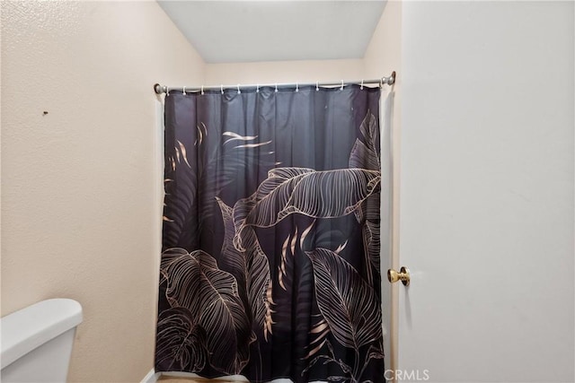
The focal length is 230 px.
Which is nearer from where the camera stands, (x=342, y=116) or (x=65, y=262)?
(x=65, y=262)

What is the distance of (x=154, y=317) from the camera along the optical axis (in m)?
1.36

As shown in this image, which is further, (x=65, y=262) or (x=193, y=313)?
(x=193, y=313)

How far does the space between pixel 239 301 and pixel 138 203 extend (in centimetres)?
78

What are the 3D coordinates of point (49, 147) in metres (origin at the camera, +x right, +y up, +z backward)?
(-0.79, 0.15, -0.78)

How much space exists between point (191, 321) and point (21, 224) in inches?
38.4

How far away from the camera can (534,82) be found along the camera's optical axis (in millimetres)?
328

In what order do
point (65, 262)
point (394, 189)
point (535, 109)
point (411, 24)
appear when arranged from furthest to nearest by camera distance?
point (394, 189), point (65, 262), point (411, 24), point (535, 109)

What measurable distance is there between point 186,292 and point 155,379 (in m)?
0.54

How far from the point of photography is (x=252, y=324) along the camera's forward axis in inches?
52.9

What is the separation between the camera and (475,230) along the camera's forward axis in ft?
1.41

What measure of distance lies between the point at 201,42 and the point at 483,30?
185 centimetres

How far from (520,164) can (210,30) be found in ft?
6.08

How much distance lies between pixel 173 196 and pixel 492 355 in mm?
1428

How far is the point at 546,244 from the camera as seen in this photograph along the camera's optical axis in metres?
0.32

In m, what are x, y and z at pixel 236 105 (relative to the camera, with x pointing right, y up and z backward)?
(-0.30, 0.50, -1.35)

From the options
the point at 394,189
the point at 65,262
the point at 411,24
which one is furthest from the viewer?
the point at 394,189

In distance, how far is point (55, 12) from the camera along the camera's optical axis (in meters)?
0.78

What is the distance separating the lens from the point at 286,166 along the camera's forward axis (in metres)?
1.32

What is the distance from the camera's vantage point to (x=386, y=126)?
134 centimetres

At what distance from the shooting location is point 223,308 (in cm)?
136

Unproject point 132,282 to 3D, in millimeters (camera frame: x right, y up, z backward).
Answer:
(-790, -463, -1185)
